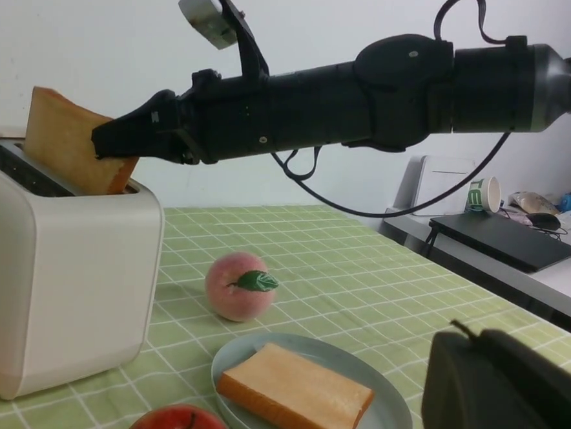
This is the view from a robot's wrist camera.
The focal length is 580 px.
The distance from the camera to point (541, 306) comes out to 123.8 centimetres.
Of point (494, 263) and point (373, 296), the more distant from the viewpoint is point (494, 263).
The 3D distance between point (294, 373) and point (345, 77) comes to 26.8 centimetres.
From the lens, point (409, 167) is about 144.9 centimetres away.
